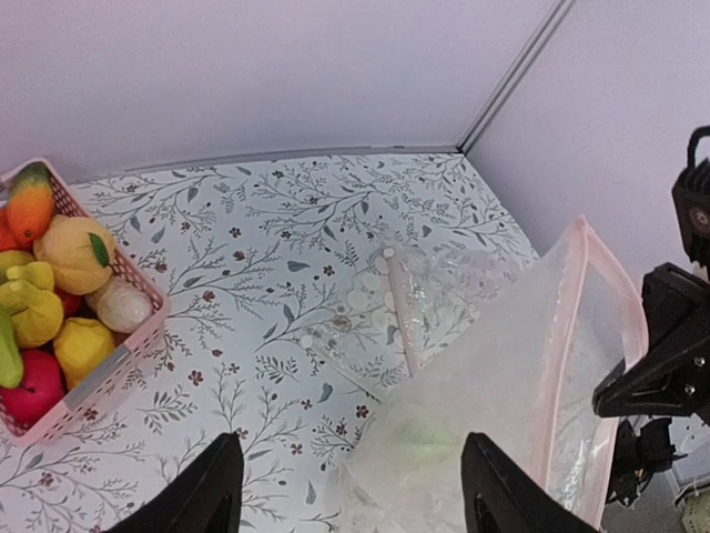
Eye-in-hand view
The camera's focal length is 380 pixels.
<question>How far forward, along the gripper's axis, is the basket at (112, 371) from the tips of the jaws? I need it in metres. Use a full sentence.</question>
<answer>Along the gripper's pointing direction, the basket at (112, 371) lies ahead of the fingertips by 0.151 metres.</answer>
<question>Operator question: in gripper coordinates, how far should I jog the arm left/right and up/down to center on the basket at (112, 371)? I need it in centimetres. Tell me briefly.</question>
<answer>The gripper should go 21.5 centimetres left and 12.4 centimetres down.</answer>
